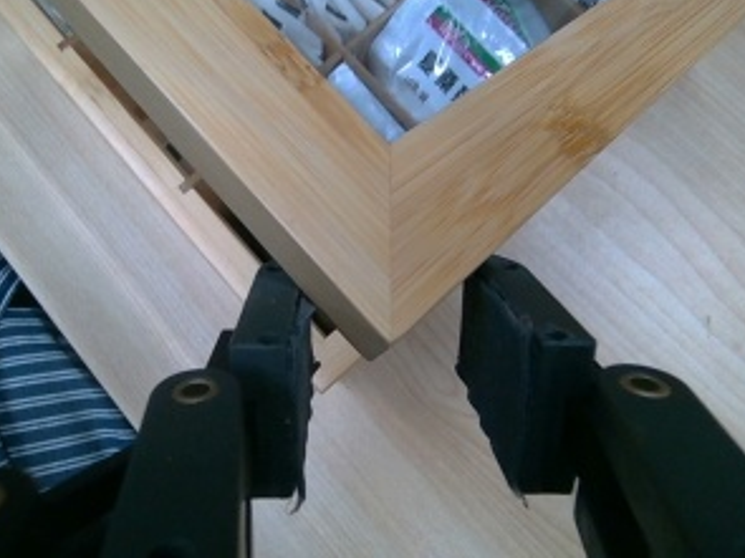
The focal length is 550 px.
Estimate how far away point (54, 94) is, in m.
0.267
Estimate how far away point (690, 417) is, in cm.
6.1
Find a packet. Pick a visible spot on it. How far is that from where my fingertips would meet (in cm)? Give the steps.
Where the fingertips would meet: pixel (386, 286), depth ≈ 11.2 cm
Packet: pixel (445, 44), depth ≈ 18.7 cm
Ahead = object depth - fingertip depth = 18.7 - 11.2 = 7.5 cm
Right of the fingertips ≈ 2.6 cm
Down from the fingertips ≈ -7.8 cm
Total distance = sqrt(ahead^2 + right^2 + down^2) = sqrt(7.5^2 + 2.6^2 + (-7.8)^2) = 11.1 cm
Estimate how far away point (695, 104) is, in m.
0.255
